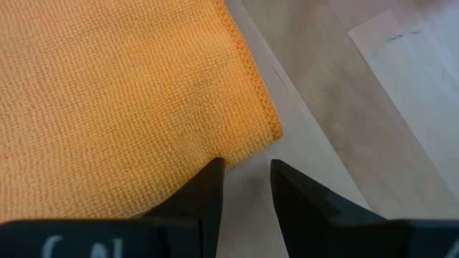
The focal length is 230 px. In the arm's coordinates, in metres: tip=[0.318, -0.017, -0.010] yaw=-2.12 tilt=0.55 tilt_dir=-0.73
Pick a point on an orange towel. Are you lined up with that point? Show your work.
Orange towel: pixel (134, 99)
Spot straight below the gripper: (249, 166)
Offset right in the image ≈ -0.056 m
Offset up in the image ≈ 0.032 m
Image right, in the arm's axes = (cos(yaw), sin(yaw)) = (cos(-2.12), sin(-2.12)) = (-0.522, -0.853)
Image up, in the arm's axes = (-sin(yaw), cos(yaw)) = (0.853, -0.522)
Move = offset right × image right + offset up × image up = -0.056 × (-0.522, -0.853) + 0.032 × (0.853, -0.522) = (0.057, 0.031) m
Target = tip + move = (0.318, -0.017) + (0.057, 0.031) = (0.375, 0.014) m
Distance to move = √(0.057² + 0.031²) = 0.065 m
Lined up (within 0.02 m)? 0.065 ≥ 0.02, so no
